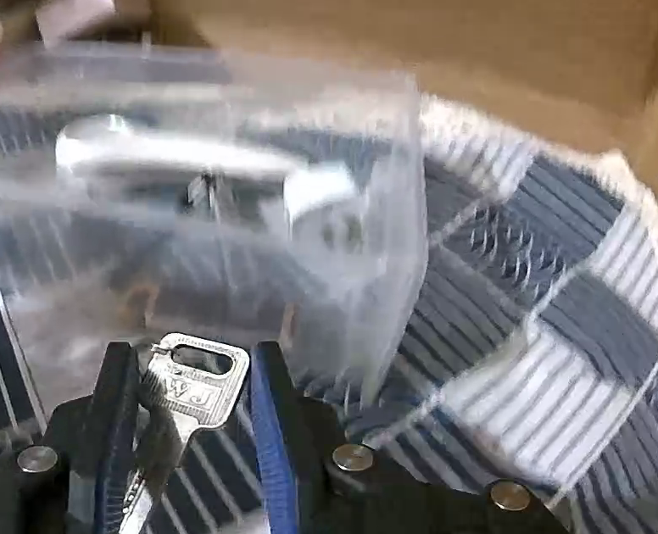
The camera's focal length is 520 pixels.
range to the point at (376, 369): 20.3 cm
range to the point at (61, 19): 33.2 cm
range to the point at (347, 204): 25.5 cm
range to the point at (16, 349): 20.1 cm
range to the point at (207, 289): 19.0 cm
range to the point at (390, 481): 7.7 cm
